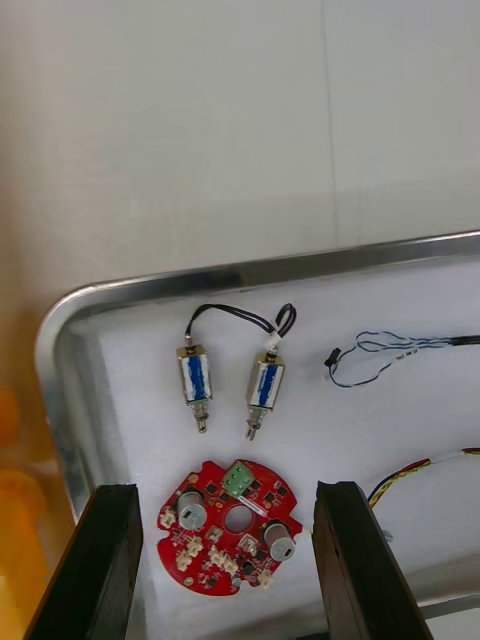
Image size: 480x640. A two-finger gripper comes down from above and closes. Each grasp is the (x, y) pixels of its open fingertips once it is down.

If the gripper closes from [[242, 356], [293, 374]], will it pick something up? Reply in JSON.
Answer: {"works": true}

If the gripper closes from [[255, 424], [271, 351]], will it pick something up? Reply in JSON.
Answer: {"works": false, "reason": "slips"}

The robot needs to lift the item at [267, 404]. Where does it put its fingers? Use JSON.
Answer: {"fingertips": [[229, 385], [290, 398]]}

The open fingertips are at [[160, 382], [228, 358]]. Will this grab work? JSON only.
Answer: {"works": true}

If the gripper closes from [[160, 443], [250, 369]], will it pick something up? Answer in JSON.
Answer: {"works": false, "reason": "blocked"}

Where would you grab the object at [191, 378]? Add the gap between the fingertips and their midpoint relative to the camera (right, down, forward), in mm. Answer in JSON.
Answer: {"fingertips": [[162, 380], [227, 369]], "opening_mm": 38, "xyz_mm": [-20, 37, 229]}

